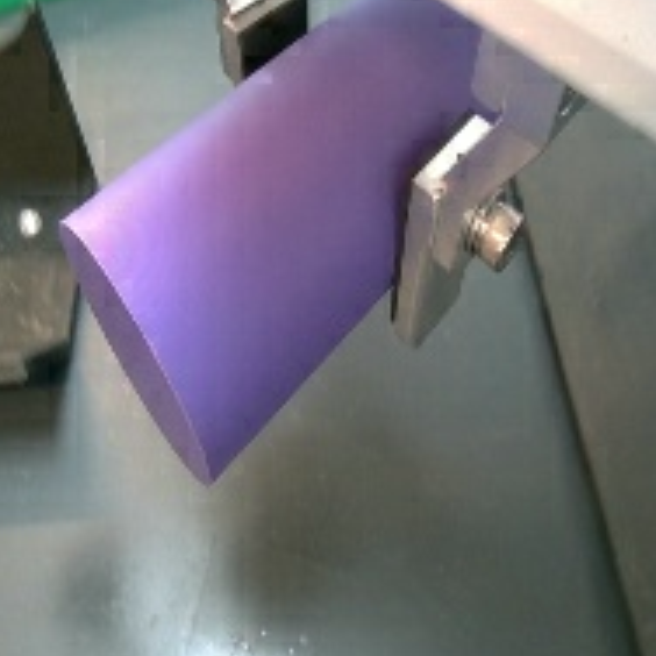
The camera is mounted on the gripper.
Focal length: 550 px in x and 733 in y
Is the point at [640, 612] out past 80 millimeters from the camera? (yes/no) yes
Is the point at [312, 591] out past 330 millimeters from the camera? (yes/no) no
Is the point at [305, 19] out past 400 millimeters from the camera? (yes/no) no
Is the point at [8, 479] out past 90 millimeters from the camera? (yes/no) yes
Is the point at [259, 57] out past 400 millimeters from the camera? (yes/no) no
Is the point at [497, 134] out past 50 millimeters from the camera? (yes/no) yes
